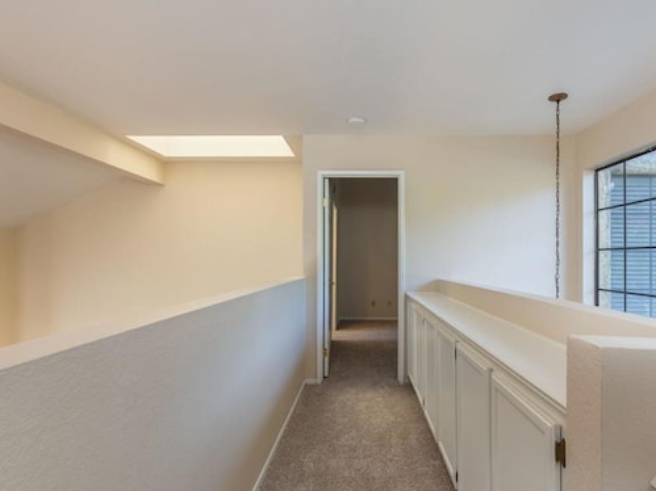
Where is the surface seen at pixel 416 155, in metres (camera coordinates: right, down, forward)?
(0.96, -0.96, 3.46)

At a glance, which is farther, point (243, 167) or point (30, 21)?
point (243, 167)

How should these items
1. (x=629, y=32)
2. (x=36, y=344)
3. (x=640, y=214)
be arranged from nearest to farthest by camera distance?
(x=36, y=344), (x=629, y=32), (x=640, y=214)

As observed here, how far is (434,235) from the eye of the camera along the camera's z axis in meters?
3.43

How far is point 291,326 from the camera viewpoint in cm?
275

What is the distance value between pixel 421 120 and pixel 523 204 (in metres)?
1.46

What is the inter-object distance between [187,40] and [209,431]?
2.10 metres

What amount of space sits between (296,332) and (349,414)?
2.64ft

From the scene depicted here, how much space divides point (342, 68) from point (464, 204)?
76.0 inches

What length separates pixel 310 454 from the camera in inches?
82.0

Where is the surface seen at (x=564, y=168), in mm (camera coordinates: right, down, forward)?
(2539, -820, 3279)

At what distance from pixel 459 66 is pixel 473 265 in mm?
2000

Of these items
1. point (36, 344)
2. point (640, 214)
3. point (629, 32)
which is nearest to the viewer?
point (36, 344)

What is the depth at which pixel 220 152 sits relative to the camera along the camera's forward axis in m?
4.54

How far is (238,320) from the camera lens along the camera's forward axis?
5.27 ft

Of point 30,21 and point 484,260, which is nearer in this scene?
point 30,21

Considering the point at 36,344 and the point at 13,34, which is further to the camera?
the point at 13,34

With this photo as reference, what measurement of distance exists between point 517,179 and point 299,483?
3.36 m

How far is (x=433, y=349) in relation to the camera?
211cm

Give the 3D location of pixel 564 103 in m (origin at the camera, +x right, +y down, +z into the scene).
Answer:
(1.99, -1.19, 2.59)

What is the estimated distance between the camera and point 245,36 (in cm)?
201

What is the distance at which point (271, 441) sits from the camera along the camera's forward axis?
2.09m

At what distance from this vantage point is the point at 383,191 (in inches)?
249
